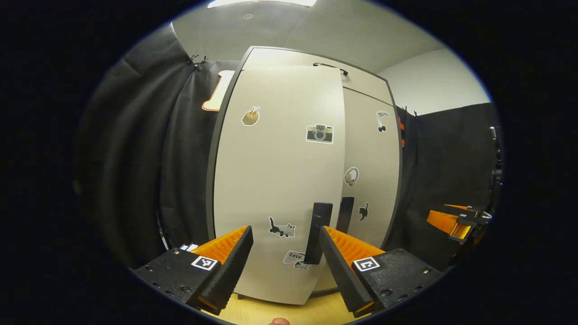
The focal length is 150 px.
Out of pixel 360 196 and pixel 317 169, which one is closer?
pixel 317 169

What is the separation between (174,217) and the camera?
51.4 centimetres

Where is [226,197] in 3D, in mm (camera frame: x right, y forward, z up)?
(-118, 252, -71)

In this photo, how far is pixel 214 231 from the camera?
249mm

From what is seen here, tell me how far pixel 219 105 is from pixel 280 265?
719 mm

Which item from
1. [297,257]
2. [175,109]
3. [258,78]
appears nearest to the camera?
[297,257]

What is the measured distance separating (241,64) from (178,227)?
846mm

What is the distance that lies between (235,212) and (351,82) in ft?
1.61

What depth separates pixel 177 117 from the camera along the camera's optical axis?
525 mm

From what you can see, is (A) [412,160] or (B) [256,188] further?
(A) [412,160]

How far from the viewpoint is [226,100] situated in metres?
0.27

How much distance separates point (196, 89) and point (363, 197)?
0.91 meters

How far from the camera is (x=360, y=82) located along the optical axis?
0.35 meters

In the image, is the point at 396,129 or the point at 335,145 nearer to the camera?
the point at 335,145

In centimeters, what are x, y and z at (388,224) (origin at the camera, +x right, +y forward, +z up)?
(28.8, 30.9, -19.5)

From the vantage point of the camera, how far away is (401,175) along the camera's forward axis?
0.32m

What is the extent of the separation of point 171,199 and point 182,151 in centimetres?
27.2

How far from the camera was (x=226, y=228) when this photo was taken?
0.811 ft

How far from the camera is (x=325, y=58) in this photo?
334 mm

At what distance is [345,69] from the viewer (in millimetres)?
340

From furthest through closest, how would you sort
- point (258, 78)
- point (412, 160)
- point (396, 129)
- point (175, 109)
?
point (412, 160), point (175, 109), point (396, 129), point (258, 78)

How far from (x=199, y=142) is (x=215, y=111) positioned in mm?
184

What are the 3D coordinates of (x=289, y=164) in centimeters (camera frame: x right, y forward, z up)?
(0.2, 24.8, -0.1)
